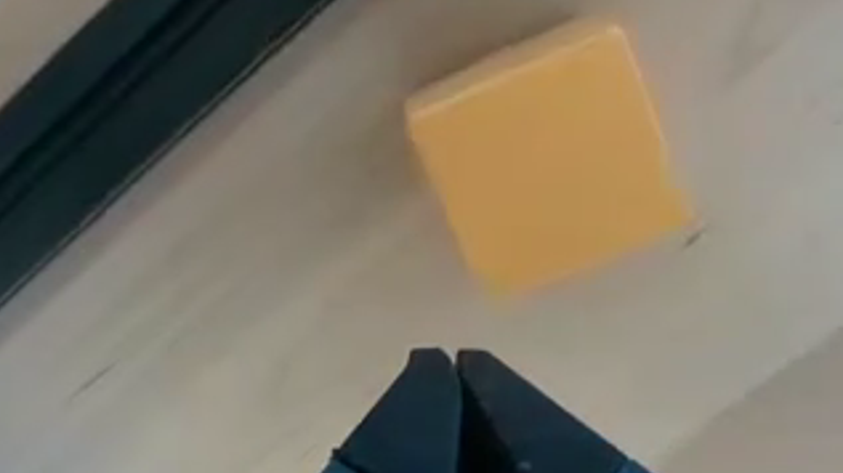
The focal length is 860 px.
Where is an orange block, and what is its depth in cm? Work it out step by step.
Position in the image: (546, 155)
Endpoints: (439, 204), (658, 114)
Span in pixels = sqrt((658 - 439)**2 + (204 - 114)**2) = 237 px
Real span ~ 3.1 cm
Distance = focal length * real span / span in pixels = 860 * 3.1 / 237 = 11.2 cm
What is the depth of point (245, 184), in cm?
14.8
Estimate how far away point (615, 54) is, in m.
0.113
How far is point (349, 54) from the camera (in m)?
0.142
